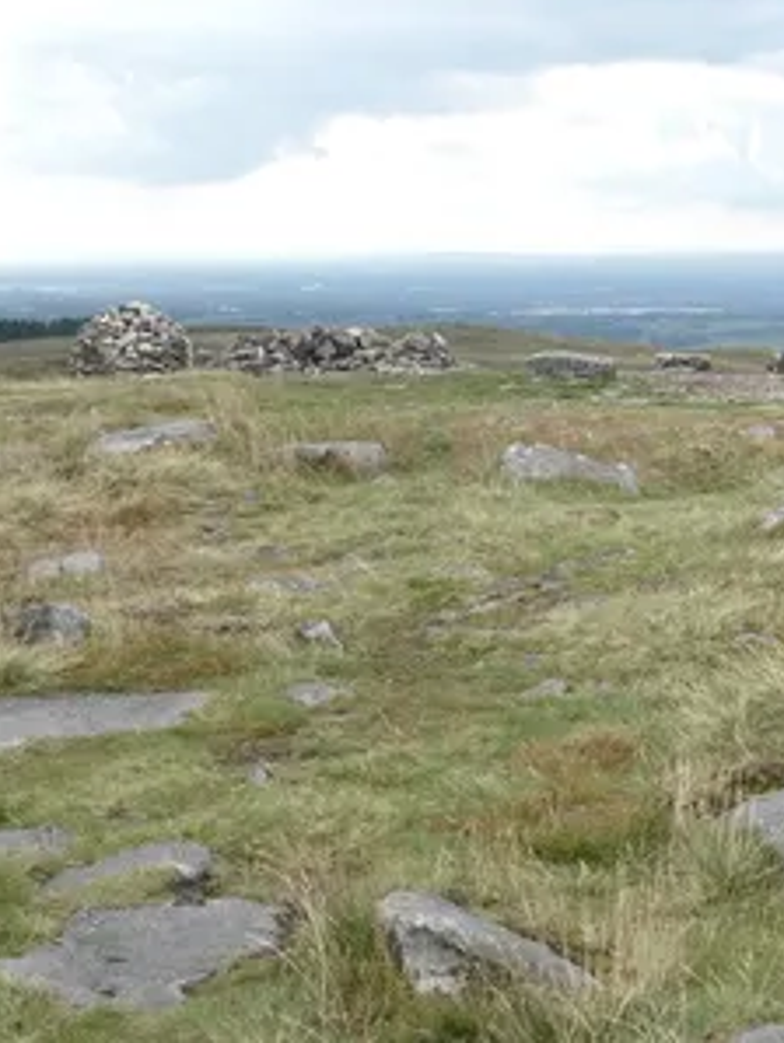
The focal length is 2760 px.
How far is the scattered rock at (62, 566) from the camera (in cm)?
1170.0
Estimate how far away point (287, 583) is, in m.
10.570
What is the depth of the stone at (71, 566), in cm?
1170.0
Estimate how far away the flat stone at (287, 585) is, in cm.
1060.0
